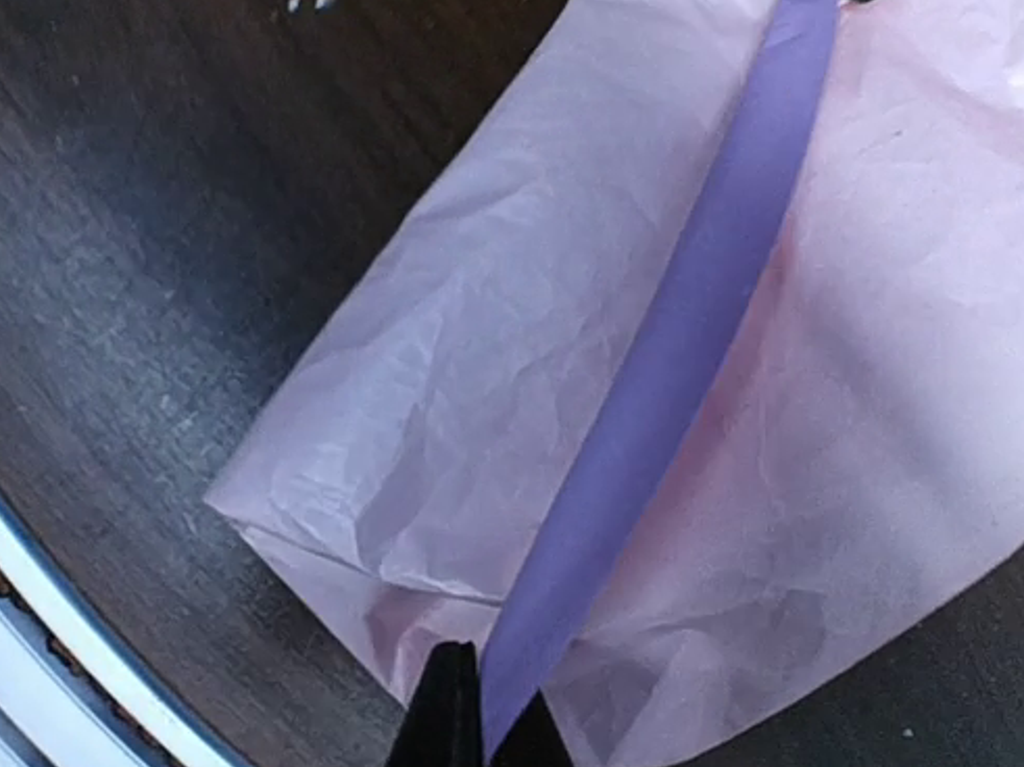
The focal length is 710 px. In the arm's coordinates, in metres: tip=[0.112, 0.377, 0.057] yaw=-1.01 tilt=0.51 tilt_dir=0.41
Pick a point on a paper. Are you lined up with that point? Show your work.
Paper: at (918, 397)
Spot straight below the gripper: (464, 604)
Offset right in the image ≈ 0.101 m
Offset up in the image ≈ 0.033 m
Image right, in the arm's axes = (cos(yaw), sin(yaw)) = (cos(-1.01), sin(-1.01)) = (0.532, -0.847)
Image up, in the arm's axes = (-sin(yaw), cos(yaw)) = (0.847, 0.532)
Move = offset right · image right + offset up · image up = 0.101 · (0.532, -0.847) + 0.033 · (0.847, 0.532) = (0.082, -0.068) m
New position = tip + move = (0.112, 0.377) + (0.082, -0.068) = (0.194, 0.309) m
Distance to move = √(0.082² + (-0.068)²) = 0.107 m
Lined up (within 0.02 m)? 0.107 ≥ 0.02, so no
